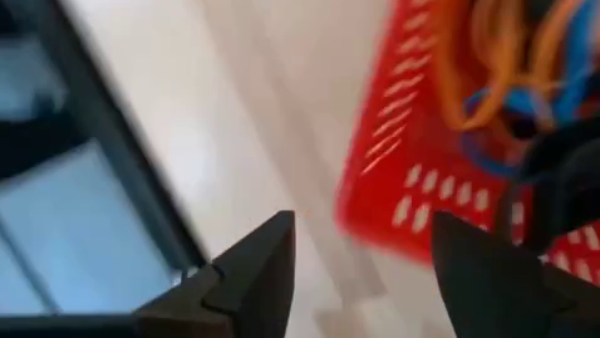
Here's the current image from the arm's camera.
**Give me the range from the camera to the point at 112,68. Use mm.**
218mm

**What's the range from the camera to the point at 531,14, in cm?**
12.3cm

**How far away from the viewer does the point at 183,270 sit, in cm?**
24.0cm

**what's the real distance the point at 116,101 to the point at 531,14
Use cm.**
19.9cm

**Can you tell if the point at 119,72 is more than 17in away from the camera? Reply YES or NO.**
NO

